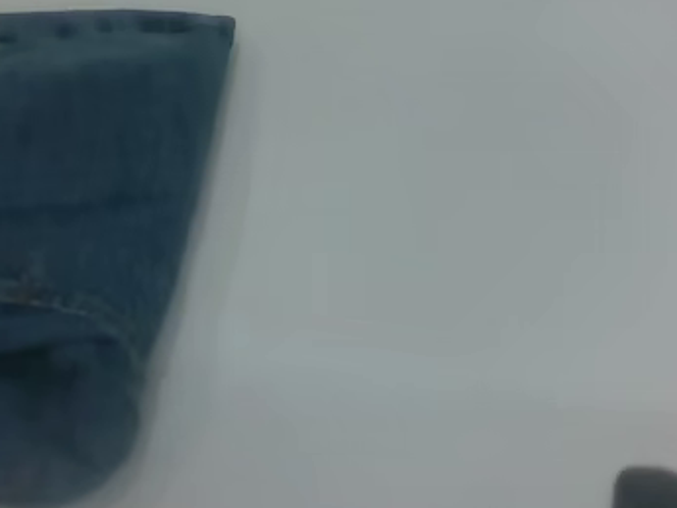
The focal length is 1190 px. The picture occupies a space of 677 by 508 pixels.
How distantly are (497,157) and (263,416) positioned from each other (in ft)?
0.606

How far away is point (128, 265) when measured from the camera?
1.734 ft

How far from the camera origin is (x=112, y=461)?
1.564 ft

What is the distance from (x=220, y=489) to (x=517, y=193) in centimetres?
20.7

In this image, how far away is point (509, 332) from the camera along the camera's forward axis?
527 mm

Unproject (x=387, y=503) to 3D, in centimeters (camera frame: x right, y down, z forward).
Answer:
(1.9, 9.9, 47.6)

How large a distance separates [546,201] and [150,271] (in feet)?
0.630

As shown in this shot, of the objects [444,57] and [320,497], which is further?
[444,57]

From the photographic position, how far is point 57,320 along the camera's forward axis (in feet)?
1.672

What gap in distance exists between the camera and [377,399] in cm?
50.5

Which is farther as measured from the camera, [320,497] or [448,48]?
[448,48]

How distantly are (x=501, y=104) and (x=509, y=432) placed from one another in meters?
0.194

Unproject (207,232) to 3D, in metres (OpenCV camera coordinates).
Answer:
(-0.063, -0.010, 0.565)

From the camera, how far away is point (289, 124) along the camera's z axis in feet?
2.004

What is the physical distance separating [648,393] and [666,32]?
0.234 m

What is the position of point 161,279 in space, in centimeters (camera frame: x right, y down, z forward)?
(-7.8, 1.1, 52.8)

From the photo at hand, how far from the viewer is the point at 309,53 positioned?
0.647 metres

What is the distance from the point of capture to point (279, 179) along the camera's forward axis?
23.09 inches

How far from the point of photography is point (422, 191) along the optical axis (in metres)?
0.579

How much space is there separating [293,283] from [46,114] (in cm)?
14.8

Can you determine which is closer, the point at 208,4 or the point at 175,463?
the point at 175,463
